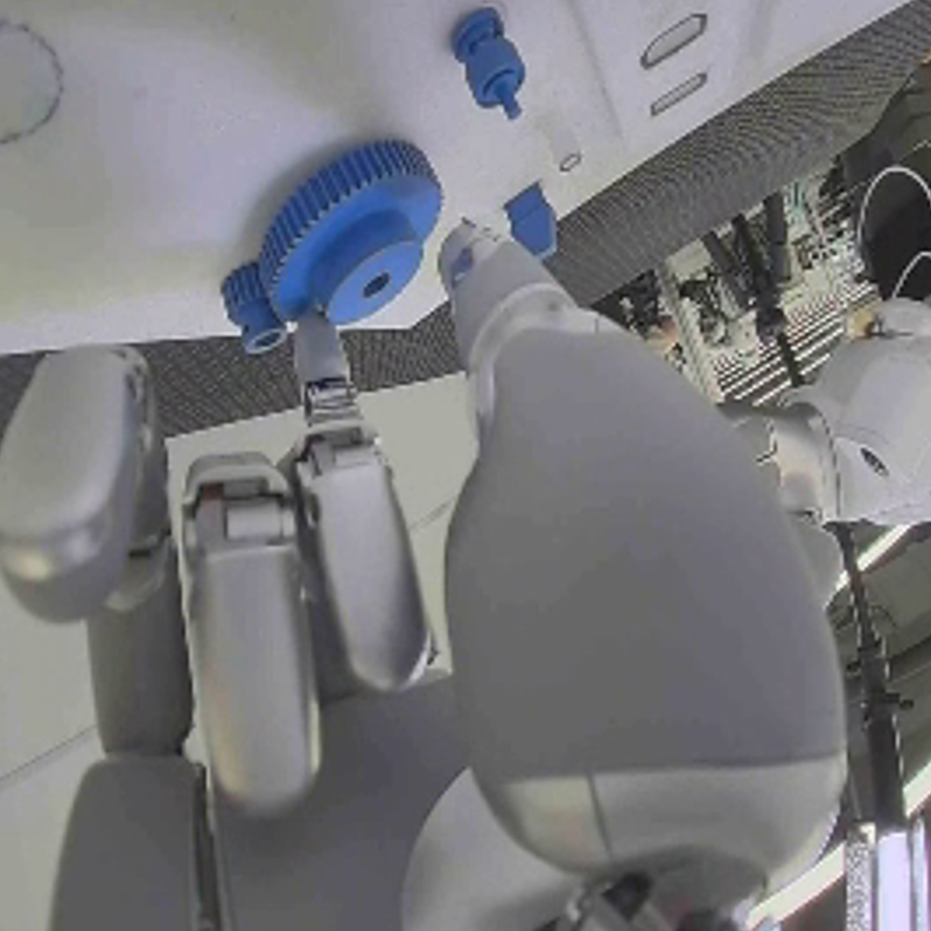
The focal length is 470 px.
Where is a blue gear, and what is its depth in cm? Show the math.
Pixel: (348, 236)
Edges: (276, 311), (424, 163)
Apparent size = √((424 - 276)² + (311 - 163)²) = 209 px
Physical size ≈ 6.0 cm
Distance = focal length × physical size / apparent size = 470 × 6.0 / 209 = 13.5 cm
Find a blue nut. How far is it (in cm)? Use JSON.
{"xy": [495, 71], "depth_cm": 10.2}
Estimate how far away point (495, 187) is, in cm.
19.4
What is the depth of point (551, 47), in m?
0.123
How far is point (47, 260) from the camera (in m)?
0.094
